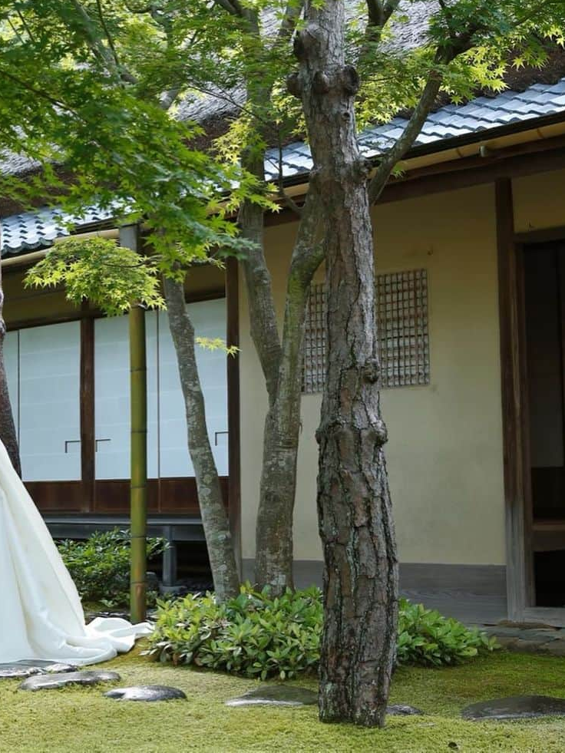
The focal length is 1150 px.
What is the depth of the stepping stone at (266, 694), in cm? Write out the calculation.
Edges: (227, 700), (317, 699)
Physical span ≈ 38.3 cm
Span in the image = √((317 - 227)² + (700 - 699)²) = 90 px
Distance = focal length × physical span / span in the image = 1150 × 38.3 / 90 = 489.4 cm
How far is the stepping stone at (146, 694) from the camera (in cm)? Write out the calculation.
Edges: (105, 693), (185, 693)
Physical span ≈ 34.7 cm
Span in the image = 185 - 105 = 80 px
Distance = focal length × physical span / span in the image = 1150 × 34.7 / 80 = 498.8 cm
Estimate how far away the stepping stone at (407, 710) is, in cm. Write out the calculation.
Edges: (387, 711), (422, 712)
Physical span ≈ 14.3 cm
Span in the image = √((422 - 387)² + (712 - 711)²) = 35 px
Distance = focal length × physical span / span in the image = 1150 × 14.3 / 35 = 469.9 cm
